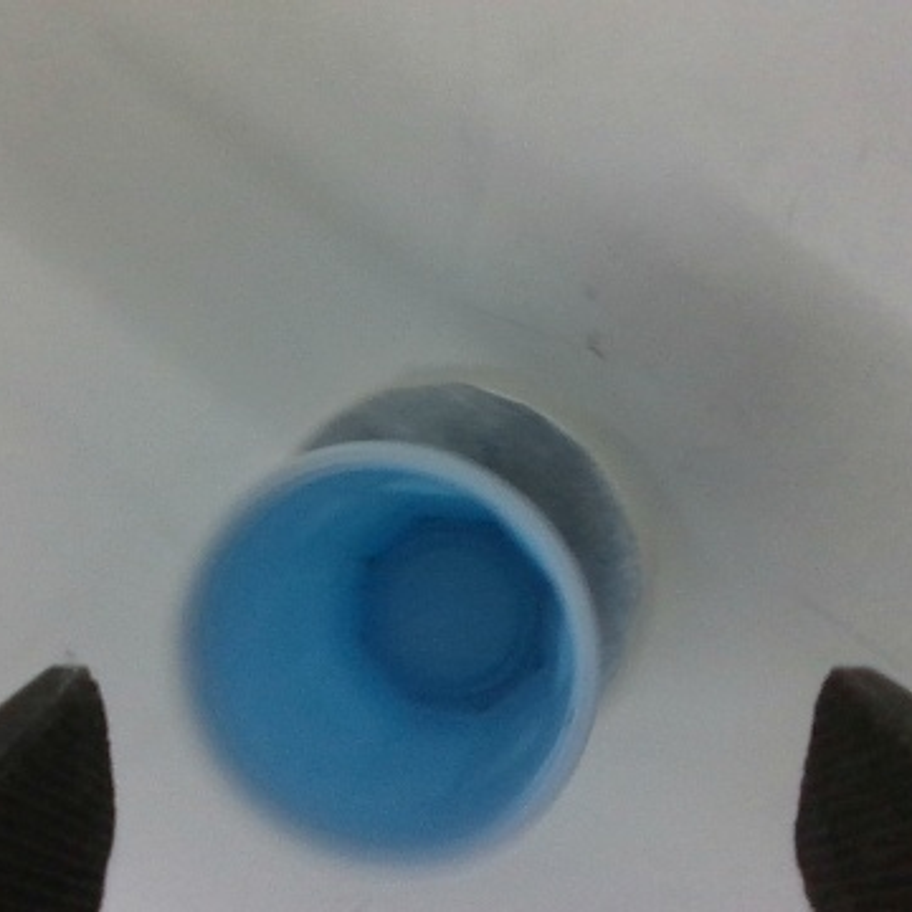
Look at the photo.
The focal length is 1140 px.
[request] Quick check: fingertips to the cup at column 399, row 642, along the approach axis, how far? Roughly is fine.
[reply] 12 cm
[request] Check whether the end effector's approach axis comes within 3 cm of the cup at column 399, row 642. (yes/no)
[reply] No
